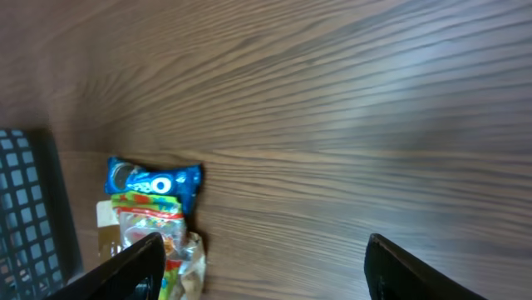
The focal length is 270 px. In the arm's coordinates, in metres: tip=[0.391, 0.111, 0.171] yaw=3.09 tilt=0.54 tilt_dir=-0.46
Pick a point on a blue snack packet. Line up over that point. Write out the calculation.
Blue snack packet: pixel (176, 182)
Going straight down, the gripper lands at: (357, 149)
Gap right in the picture ≈ -0.208 m
Gap up in the picture ≈ -0.062 m
Picture right, in the arm's axes = (cos(yaw), sin(yaw)) = (cos(3.09), sin(3.09)) = (-0.999, 0.052)
Picture up, in the arm's axes = (-sin(yaw), cos(yaw)) = (-0.052, -0.999)
Move = gap right × picture right + gap up × picture up = -0.208 × (-0.999, 0.052) + (-0.062) × (-0.052, -0.999) = (0.211, 0.051) m
New position = tip + move = (0.391, 0.111) + (0.211, 0.051) = (0.602, 0.162) m
Distance to move = √(0.211² + 0.051²) = 0.217 m
Lined up before moving (within 0.02 m)? 0.217 ≥ 0.02, so no
